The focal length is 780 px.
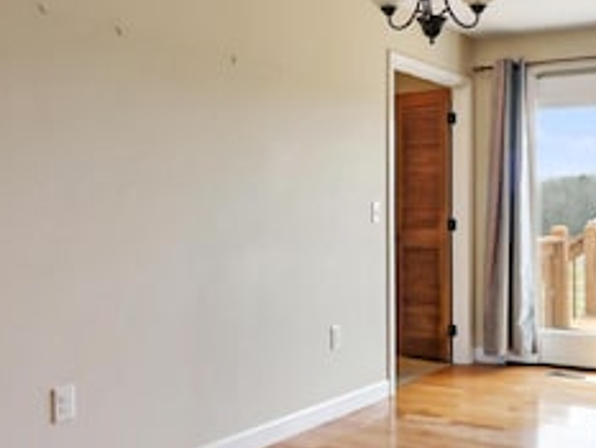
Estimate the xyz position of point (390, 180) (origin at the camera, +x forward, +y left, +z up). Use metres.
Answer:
(4.64, -0.57, 0.26)

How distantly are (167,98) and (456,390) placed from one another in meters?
2.57

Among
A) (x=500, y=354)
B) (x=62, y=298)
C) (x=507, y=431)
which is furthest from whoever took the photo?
(x=500, y=354)

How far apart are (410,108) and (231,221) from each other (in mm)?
2590

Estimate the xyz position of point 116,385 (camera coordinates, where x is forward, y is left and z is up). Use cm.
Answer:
(319, 66, -62)

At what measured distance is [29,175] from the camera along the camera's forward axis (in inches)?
114

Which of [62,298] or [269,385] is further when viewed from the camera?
[269,385]

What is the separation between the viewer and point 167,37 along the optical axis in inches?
132

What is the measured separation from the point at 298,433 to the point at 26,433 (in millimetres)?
1452

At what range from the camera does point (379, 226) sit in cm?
461

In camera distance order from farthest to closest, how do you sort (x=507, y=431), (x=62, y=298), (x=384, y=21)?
(x=384, y=21)
(x=507, y=431)
(x=62, y=298)

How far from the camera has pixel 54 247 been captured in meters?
2.98

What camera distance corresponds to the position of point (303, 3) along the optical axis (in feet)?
13.1

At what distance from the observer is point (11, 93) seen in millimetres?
2849

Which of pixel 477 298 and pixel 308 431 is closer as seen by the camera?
pixel 308 431

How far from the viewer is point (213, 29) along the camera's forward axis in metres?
3.53

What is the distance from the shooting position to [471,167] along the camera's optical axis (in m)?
5.52

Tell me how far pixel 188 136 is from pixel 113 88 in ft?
1.30

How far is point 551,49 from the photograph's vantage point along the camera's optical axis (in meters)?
5.16

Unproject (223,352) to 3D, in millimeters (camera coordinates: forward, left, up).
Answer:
(3623, 298, -571)

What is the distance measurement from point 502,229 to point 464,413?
61.0 inches

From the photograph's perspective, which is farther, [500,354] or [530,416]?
[500,354]

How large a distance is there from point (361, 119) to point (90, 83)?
1.74 m
